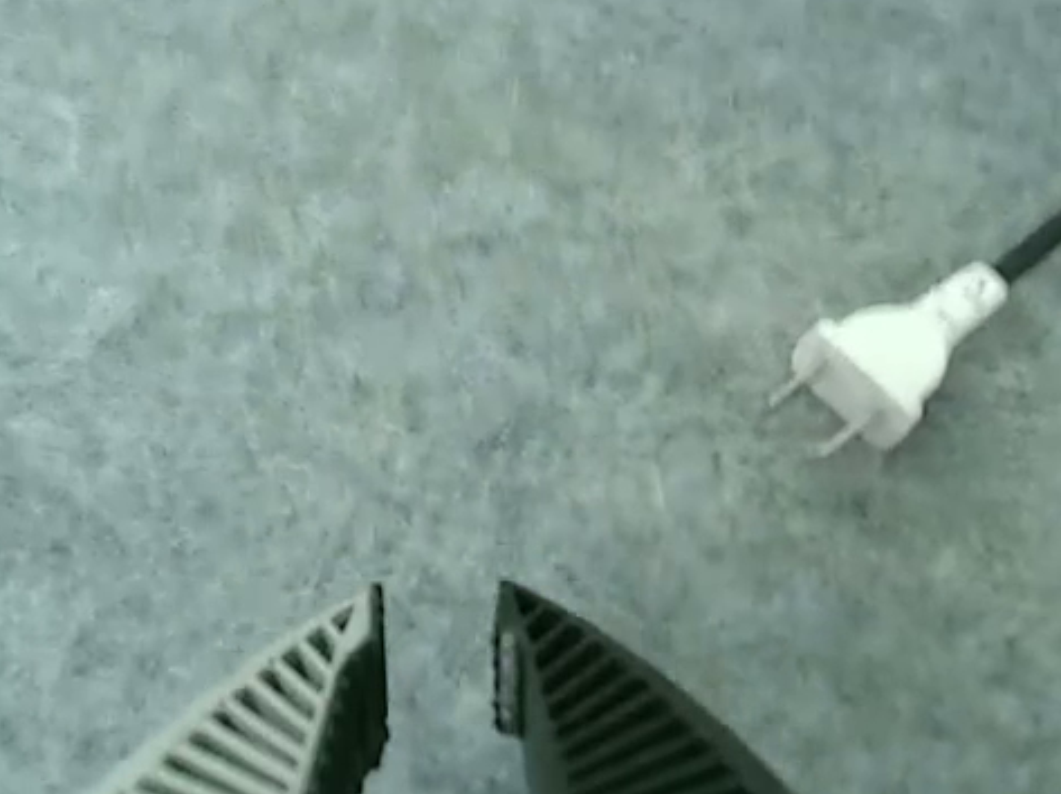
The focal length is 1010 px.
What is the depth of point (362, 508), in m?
0.18
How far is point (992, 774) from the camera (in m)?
0.16
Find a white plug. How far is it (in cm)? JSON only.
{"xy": [878, 359], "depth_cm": 17.5}
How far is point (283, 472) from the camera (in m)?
0.18
